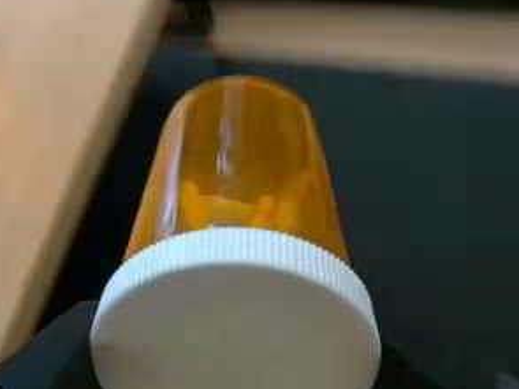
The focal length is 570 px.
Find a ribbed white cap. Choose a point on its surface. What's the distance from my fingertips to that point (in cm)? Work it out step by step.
Where the fingertips would meet: at (235, 333), depth ≈ 10.9 cm
Ribbed white cap: at (238, 340), depth ≈ 8.2 cm
Forward = object depth - fingertip depth = 8.2 - 10.9 = -2.7 cm
Right of the fingertips ≈ -0.2 cm
Down from the fingertips ≈ -0.3 cm
Distance = sqrt(forward^2 + right^2 + down^2) = sqrt((-2.7)^2 + (-0.2)^2 + (-0.3)^2) = 2.7 cm
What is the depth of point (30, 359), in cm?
8.0
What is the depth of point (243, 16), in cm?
25.0
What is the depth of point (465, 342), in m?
0.18
